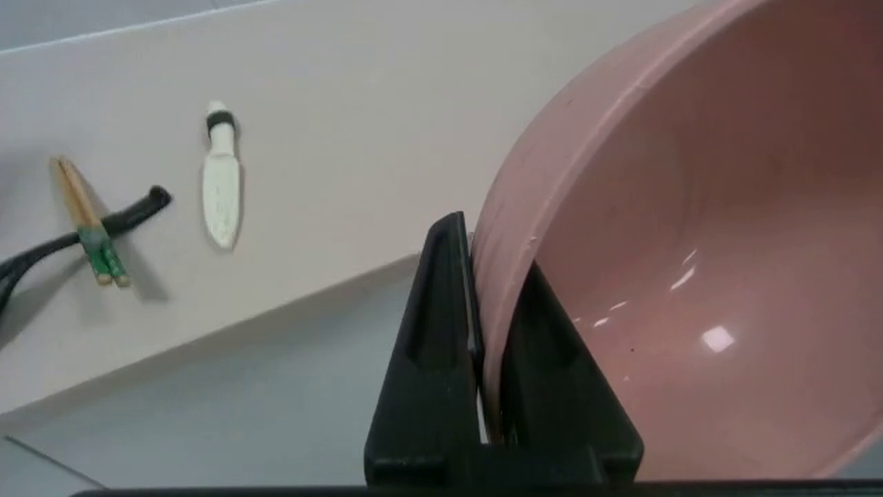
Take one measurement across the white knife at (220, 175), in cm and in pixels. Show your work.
Actual size ≈ 2.8 cm
Edges: (203, 175), (240, 175)
Apparent size = 240 − 203 = 37 px
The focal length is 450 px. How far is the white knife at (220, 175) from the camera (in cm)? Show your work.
Depth = focal length × actual size ÷ apparent size = 450 × 2.8 ÷ 37 = 34.1 cm
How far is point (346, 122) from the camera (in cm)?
43.3
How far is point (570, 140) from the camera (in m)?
0.076
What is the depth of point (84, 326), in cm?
26.3
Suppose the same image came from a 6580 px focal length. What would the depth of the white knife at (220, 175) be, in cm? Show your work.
Depth = focal length × actual size ÷ apparent size = 6580 × 2.8 ÷ 37 = 497.9 cm
